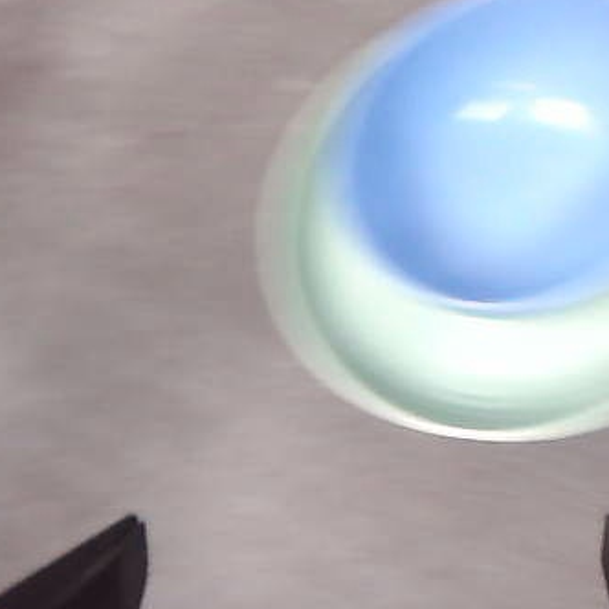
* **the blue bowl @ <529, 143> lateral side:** Right
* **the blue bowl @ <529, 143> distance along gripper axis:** 26.3 cm
